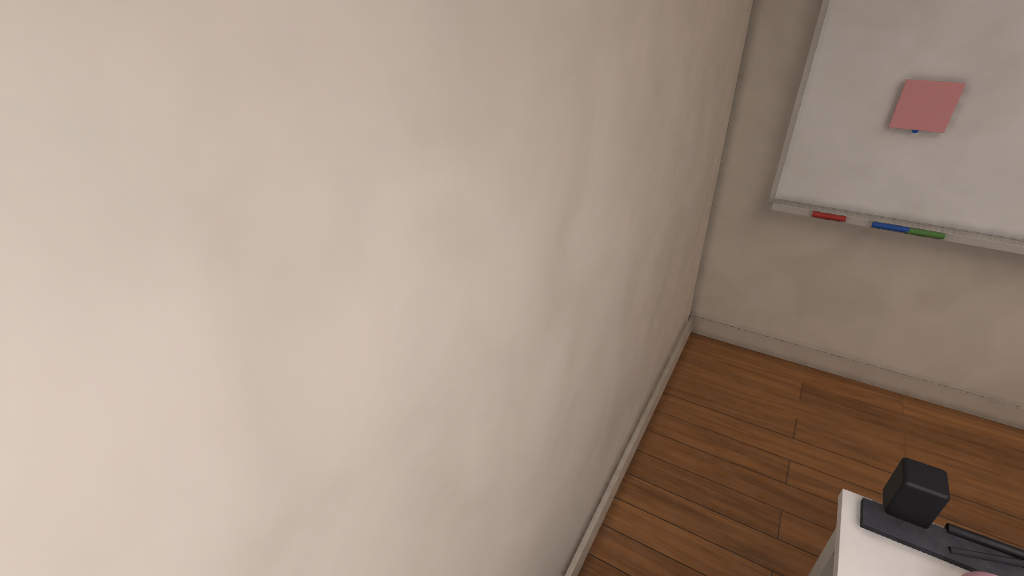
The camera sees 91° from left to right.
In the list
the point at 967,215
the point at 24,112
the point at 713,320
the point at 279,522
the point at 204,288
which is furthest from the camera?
the point at 713,320

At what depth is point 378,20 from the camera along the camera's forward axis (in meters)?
0.459

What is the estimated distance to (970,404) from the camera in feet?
8.014

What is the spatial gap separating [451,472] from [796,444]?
2141 mm

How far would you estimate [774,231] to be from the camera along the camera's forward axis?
251.9cm

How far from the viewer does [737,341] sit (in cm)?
292.7

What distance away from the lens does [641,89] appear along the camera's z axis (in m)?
1.152

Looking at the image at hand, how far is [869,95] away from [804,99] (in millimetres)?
226

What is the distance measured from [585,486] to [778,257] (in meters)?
1.619

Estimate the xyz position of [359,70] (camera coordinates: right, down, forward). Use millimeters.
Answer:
(-138, -197, 455)

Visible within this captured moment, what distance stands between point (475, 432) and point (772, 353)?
8.249ft

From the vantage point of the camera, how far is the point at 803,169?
2254 millimetres

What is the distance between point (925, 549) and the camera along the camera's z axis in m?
1.158

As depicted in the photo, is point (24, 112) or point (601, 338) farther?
point (601, 338)

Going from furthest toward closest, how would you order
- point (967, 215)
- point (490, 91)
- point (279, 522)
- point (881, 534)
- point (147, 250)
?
point (967, 215)
point (881, 534)
point (490, 91)
point (279, 522)
point (147, 250)

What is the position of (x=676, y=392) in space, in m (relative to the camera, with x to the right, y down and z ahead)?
(0.869, 0.552, 2.656)

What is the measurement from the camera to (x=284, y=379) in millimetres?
474

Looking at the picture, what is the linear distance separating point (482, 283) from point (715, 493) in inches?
75.08

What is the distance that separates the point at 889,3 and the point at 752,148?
704mm

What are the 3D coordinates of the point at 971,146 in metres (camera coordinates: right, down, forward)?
(1.755, -0.541, 1.921)

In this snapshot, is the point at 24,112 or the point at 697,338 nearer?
the point at 24,112

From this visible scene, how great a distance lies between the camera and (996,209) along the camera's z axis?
1.977 metres

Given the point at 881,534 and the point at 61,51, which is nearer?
the point at 61,51
